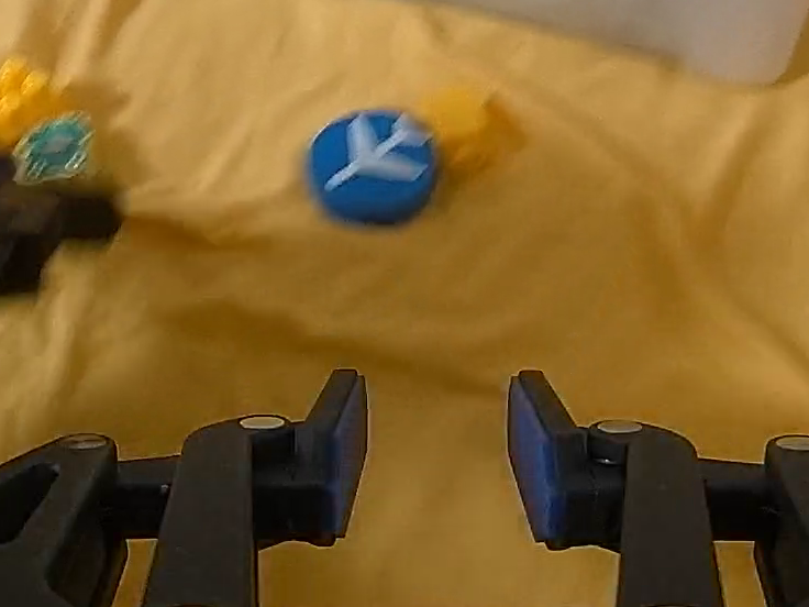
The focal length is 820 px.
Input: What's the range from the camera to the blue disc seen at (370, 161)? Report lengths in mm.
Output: 223
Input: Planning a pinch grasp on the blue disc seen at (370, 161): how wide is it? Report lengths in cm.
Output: 3.6
